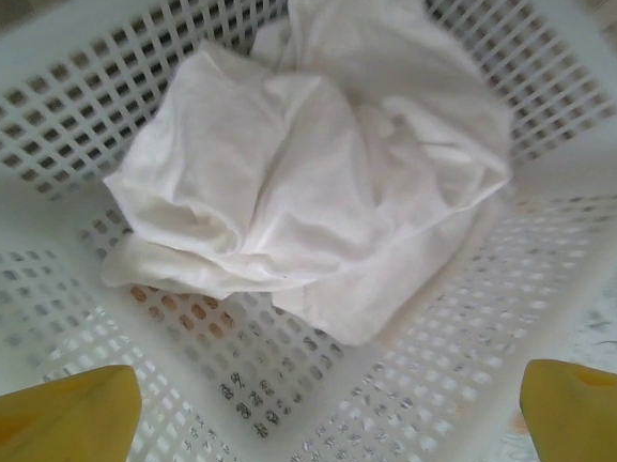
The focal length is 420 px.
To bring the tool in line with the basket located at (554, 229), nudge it right.
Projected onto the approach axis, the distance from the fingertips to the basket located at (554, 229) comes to 17.1 centimeters.
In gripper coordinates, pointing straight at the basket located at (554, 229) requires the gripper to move down.
